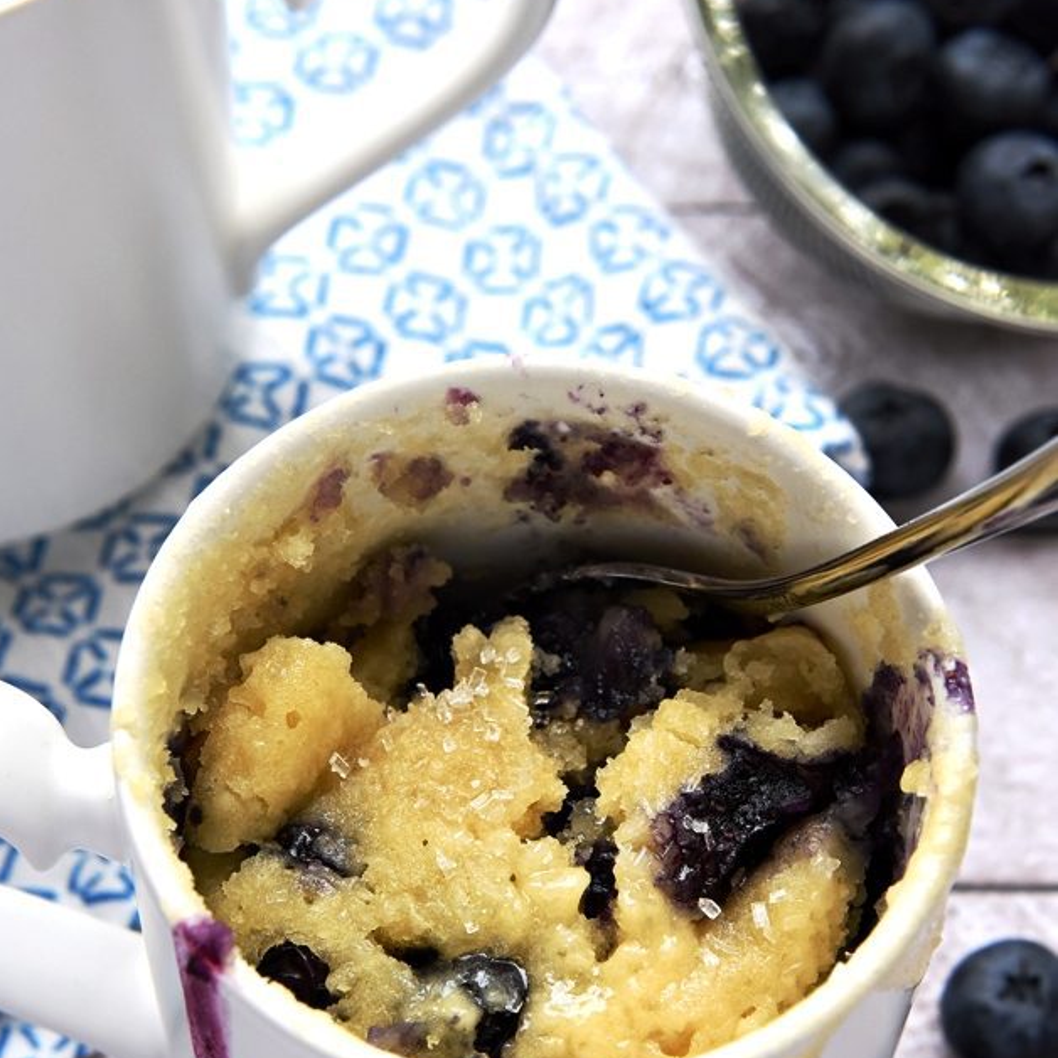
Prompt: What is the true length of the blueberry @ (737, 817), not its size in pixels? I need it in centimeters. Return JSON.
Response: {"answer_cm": 2.1}

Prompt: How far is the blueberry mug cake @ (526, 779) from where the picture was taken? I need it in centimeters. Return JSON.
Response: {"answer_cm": 30.2}

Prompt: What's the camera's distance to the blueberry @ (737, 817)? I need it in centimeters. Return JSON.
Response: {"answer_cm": 30.0}

